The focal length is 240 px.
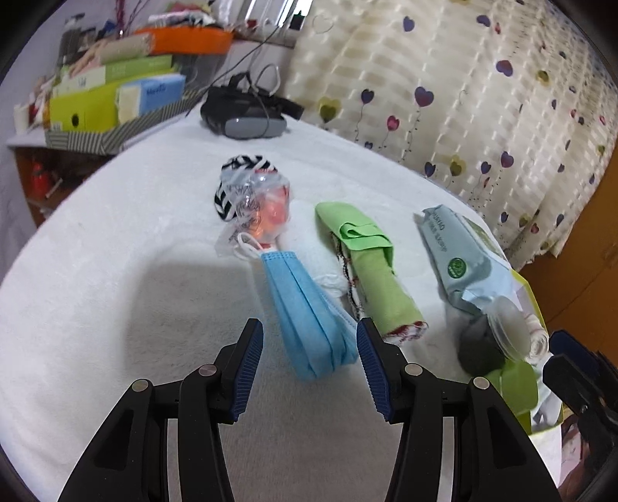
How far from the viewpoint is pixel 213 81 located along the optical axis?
0.54 m

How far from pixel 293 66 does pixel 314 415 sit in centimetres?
62.4

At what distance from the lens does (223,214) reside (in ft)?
0.64

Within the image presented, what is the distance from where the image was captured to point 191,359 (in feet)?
0.39

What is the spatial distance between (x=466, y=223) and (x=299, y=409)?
27.2cm

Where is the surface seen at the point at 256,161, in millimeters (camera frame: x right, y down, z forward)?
(-47, -91, 198)

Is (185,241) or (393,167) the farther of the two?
(393,167)

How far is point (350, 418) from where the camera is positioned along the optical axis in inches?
4.92

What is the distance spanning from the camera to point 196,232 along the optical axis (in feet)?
0.59

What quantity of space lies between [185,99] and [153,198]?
341mm

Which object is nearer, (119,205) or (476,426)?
(476,426)

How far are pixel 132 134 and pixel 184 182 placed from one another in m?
0.20

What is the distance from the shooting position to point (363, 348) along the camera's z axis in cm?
10.1

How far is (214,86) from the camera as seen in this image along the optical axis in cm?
26.4

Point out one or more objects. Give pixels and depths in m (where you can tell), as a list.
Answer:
- wooden wardrobe [595, 247]
- folded blue pleated face mask [307, 315]: 0.128 m

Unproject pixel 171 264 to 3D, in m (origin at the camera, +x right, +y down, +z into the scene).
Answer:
(-0.101, 0.002, 0.154)

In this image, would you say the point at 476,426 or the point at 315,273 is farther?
the point at 315,273

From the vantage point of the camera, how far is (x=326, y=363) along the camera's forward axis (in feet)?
0.39
